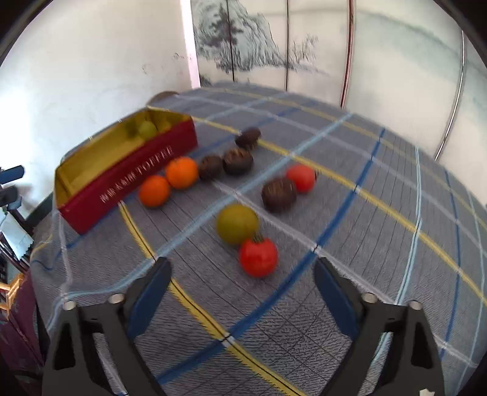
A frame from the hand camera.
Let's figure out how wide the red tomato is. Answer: 3.0 cm
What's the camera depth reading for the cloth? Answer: 18.0 cm
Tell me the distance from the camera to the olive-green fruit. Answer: 14.6 cm
